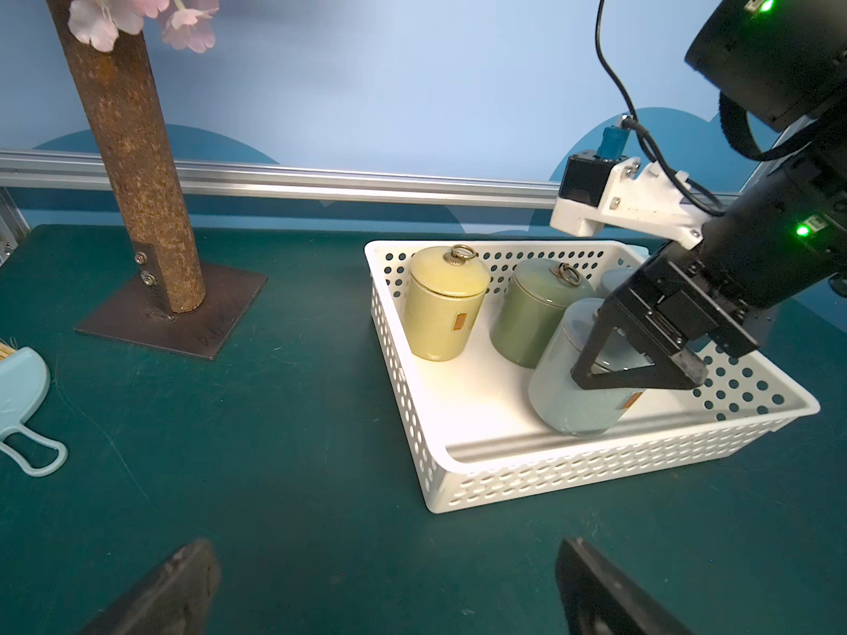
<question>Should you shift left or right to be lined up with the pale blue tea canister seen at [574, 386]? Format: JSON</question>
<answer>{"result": "right"}</answer>
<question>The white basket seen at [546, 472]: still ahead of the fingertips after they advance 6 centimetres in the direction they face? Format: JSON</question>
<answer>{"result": true}</answer>
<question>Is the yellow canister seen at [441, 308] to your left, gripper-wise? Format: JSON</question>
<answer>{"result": false}</answer>
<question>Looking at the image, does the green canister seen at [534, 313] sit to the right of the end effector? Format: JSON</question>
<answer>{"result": true}</answer>
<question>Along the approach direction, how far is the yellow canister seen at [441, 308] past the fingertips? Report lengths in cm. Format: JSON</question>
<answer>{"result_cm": 24}</answer>
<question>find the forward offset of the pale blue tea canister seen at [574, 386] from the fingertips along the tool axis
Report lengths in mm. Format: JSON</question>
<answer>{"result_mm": 169}</answer>
